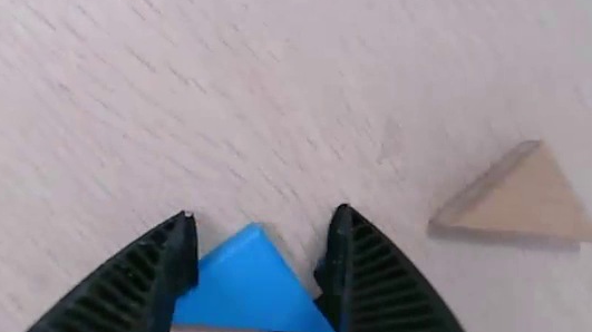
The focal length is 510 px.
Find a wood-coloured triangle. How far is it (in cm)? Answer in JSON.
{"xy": [521, 197], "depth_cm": 13.0}
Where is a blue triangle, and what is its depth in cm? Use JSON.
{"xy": [250, 289], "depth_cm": 12.1}
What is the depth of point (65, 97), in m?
0.12
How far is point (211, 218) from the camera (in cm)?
12.3
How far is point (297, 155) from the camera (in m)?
0.13
